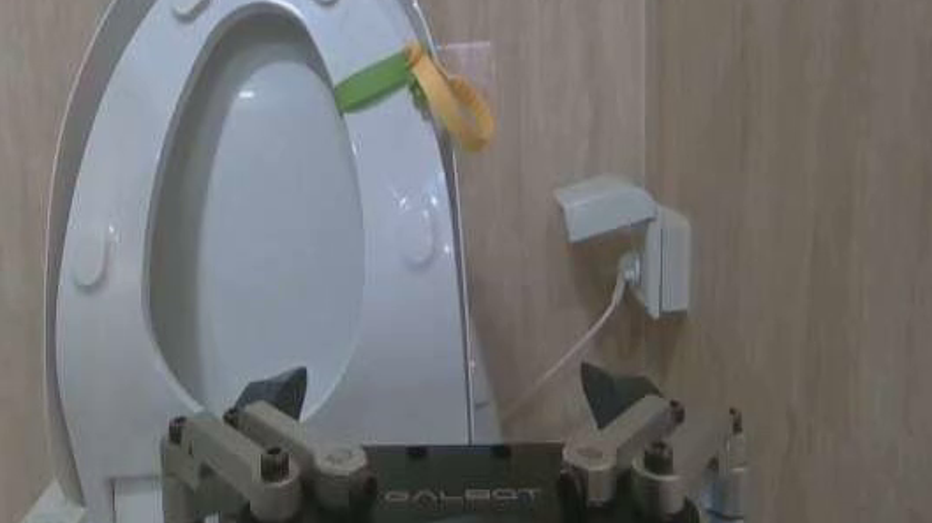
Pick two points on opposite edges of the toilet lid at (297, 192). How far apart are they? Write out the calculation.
Actual size ≈ 36.4 cm
Opposite edges: (50, 212), (449, 180)
Size in pixels = √((449 - 50)² + (212 - 180)²) = 400 px
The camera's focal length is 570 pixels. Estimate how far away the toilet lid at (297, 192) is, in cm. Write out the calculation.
Depth = focal length · actual size / size in pixels = 570 · 36.4 / 400 = 51.9 cm
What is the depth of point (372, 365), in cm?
46.9
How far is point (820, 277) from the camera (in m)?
0.519
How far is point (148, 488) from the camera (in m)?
0.518
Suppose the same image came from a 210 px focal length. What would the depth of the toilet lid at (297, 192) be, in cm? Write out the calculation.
Depth = focal length · actual size / size in pixels = 210 · 36.4 / 400 = 19.1 cm
